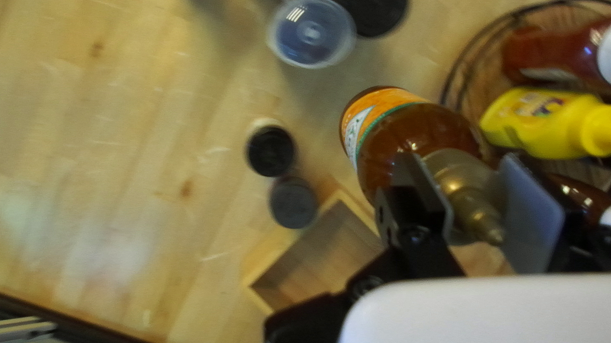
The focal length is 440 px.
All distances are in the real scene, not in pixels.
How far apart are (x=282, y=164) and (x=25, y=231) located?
0.313m

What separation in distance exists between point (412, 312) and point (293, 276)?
441mm

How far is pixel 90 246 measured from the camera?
19.14 inches

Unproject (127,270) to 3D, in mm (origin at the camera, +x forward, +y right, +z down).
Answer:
(497, -206, 115)

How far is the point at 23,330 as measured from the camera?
45.4 centimetres

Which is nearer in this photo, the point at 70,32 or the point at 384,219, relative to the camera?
the point at 384,219

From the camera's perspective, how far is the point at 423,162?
166 millimetres

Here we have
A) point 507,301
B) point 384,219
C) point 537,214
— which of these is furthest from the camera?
point 384,219

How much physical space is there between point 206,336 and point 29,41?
0.381 m

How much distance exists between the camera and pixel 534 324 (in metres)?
0.080

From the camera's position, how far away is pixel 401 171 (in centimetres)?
16.3

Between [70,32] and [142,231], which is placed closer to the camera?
[70,32]

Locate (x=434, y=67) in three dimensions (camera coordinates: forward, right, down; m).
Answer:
(0.489, 0.141, -0.115)

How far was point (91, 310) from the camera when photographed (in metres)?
0.503

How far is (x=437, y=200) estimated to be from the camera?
0.453 feet

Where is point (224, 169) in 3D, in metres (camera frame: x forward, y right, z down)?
(0.485, -0.090, -0.002)

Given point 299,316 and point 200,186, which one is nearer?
point 299,316

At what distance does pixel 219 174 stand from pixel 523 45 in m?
0.334

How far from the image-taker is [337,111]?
0.487 metres

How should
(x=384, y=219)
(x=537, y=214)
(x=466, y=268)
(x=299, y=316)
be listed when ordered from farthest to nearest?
(x=466, y=268) > (x=384, y=219) > (x=537, y=214) > (x=299, y=316)

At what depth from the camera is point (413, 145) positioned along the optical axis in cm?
18.2

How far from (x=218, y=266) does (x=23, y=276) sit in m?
0.220
